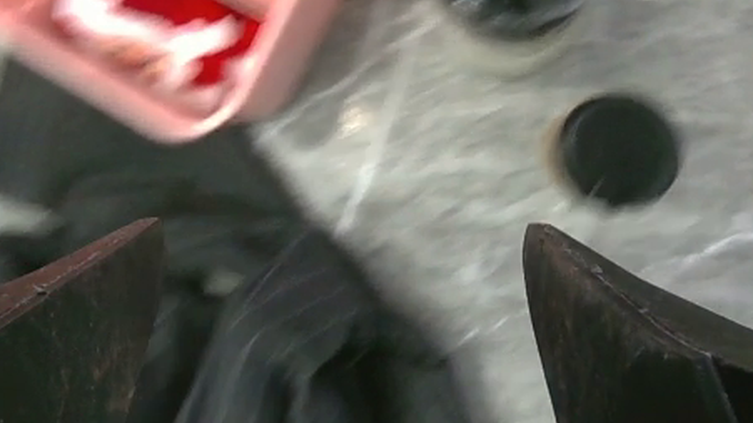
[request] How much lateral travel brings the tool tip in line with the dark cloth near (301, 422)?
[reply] Just about 1.8 centimetres to the left.
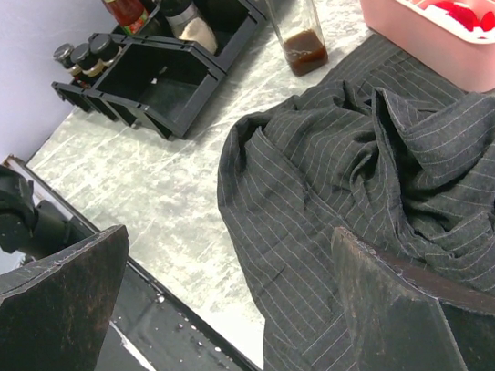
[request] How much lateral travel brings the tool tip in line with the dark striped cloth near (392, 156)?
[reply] Just about 12.6 centimetres to the right.
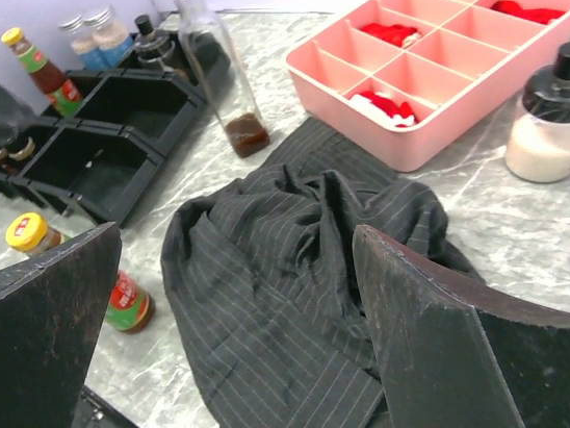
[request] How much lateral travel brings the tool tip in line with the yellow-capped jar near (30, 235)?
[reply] Just about 17.6 centimetres to the left.
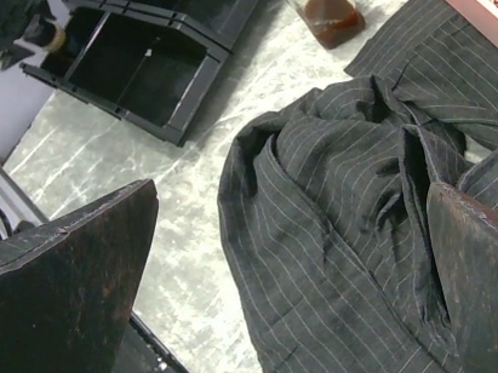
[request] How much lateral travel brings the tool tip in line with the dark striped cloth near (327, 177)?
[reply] Just about 2.2 centimetres to the right.
